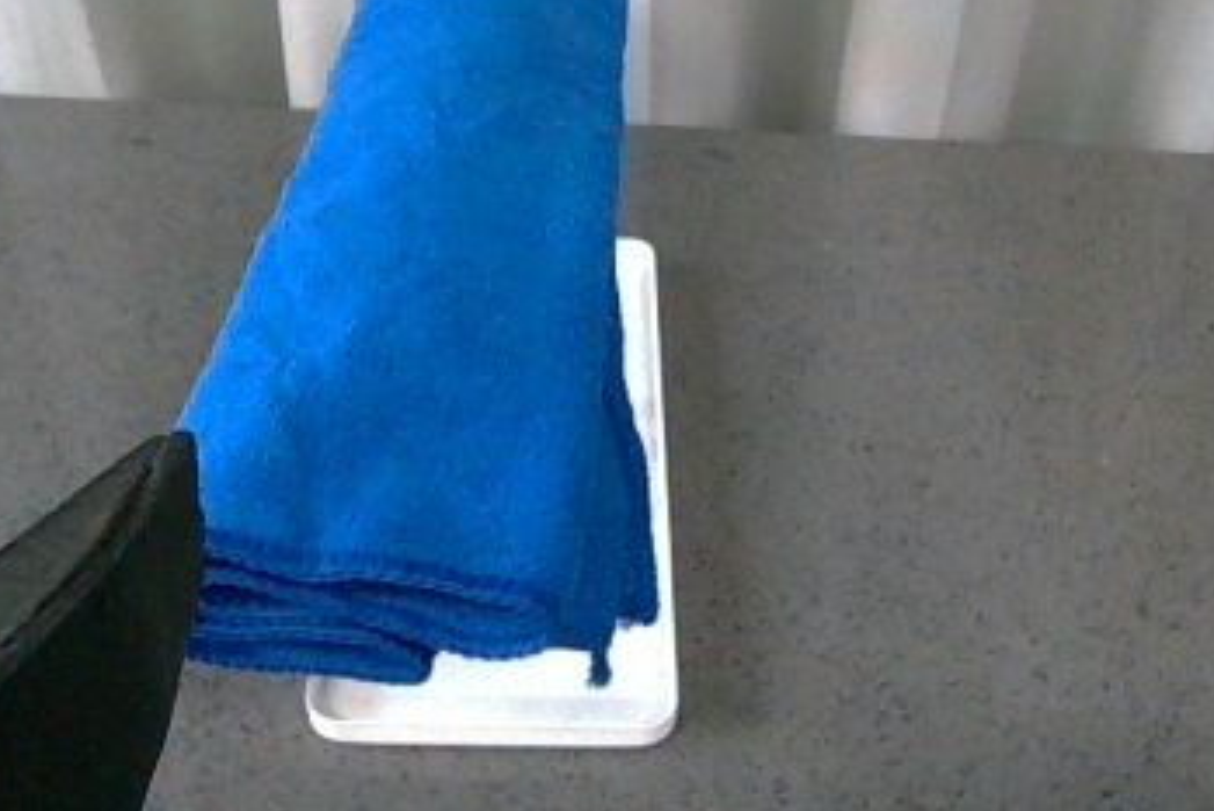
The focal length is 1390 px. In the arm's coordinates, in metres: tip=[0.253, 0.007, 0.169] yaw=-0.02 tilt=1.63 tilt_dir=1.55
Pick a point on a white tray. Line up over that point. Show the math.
White tray: pixel (509, 687)
Going straight down, the gripper lands: below the picture
Offset right in the picture ≈ -0.036 m
Offset up in the picture ≈ 0.221 m
Picture right, in the arm's axes = (cos(yaw), sin(yaw)) = (cos(-0.02), sin(-0.02)) = (1.000, -0.020)
Picture up, in the arm's axes = (-sin(yaw), cos(yaw)) = (0.020, 1.000)
Move = offset right · picture right + offset up · picture up = -0.036 · (1.000, -0.020) + 0.221 · (0.020, 1.000) = (-0.032, 0.222) m
Goal = tip + move = (0.253, 0.007) + (-0.032, 0.222) = (0.221, 0.229) m
Length of the move = √((-0.032)² + 0.222²) = 0.224 m
Lined up before moving (within 0.02 m)? 0.224 ≥ 0.02, so no
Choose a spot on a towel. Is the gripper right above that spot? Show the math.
Towel: pixel (436, 304)
Going straight down, the gripper lands: below the picture
Offset right in the picture ≈ -0.052 m
Offset up in the picture ≈ 0.210 m
Picture right, in the arm's axes = (cos(yaw), sin(yaw)) = (cos(-0.02), sin(-0.02)) = (1.000, -0.020)
Picture up, in the arm's axes = (-sin(yaw), cos(yaw)) = (0.020, 1.000)
Move = offset right · picture right + offset up · picture up = -0.052 · (1.000, -0.020) + 0.210 · (0.020, 1.000) = (-0.048, 0.211) m
Goal = tip + move = (0.253, 0.007) + (-0.048, 0.211) = (0.205, 0.218) m
Length of the move = √((-0.048)² + 0.211²) = 0.216 m
Lined up (within 0.02 m)? 0.216 ≥ 0.02, so no
